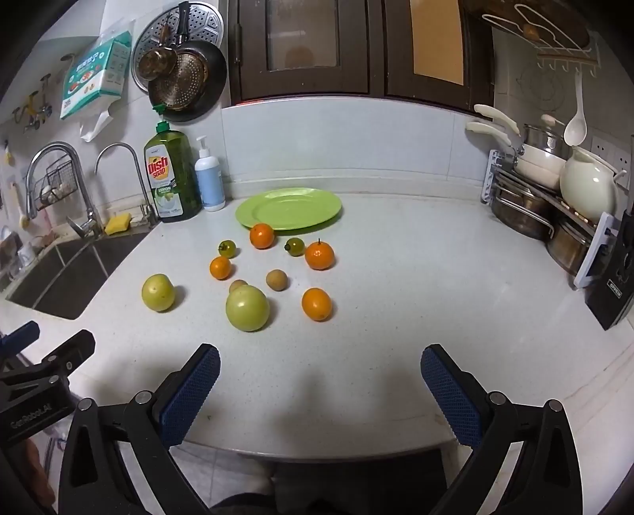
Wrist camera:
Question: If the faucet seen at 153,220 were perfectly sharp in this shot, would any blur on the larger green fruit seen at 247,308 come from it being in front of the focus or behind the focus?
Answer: In front of the focus

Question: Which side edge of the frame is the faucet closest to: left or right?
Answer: Left

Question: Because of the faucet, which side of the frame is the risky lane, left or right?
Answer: Left

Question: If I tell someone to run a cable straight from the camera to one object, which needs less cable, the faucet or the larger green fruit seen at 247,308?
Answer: The larger green fruit

